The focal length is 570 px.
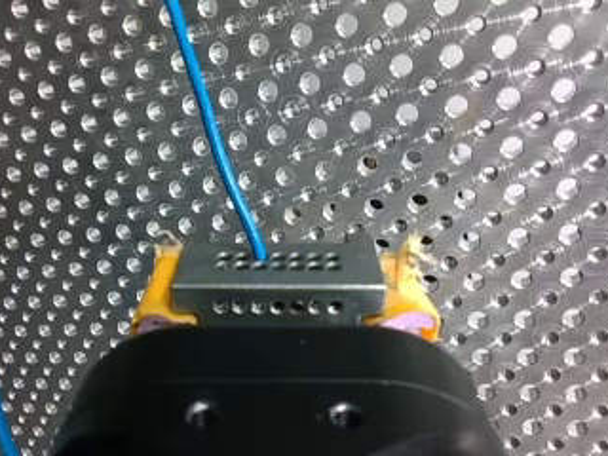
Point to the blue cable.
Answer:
(208, 122)

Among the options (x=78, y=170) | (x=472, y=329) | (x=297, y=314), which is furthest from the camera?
(x=78, y=170)

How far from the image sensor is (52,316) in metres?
0.35

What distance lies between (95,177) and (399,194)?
16.4 centimetres

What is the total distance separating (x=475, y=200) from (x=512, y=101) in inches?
1.73

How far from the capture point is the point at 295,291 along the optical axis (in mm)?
112

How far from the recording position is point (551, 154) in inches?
9.42

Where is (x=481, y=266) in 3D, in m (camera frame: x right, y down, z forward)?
(0.081, 0.018, 0.264)

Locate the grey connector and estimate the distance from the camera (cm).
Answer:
(274, 280), 11.4 cm

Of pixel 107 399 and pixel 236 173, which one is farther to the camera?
pixel 236 173

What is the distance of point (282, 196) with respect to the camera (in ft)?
0.91

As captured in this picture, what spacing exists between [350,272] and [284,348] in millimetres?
35

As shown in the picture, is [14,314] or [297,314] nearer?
[297,314]

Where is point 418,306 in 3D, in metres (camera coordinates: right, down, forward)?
(0.024, 0.017, 0.122)

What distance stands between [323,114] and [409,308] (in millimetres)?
154

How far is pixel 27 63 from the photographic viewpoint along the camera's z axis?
0.29 metres

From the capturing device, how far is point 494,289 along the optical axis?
267 mm

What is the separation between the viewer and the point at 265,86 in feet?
0.86

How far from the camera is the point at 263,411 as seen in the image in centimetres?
7.3
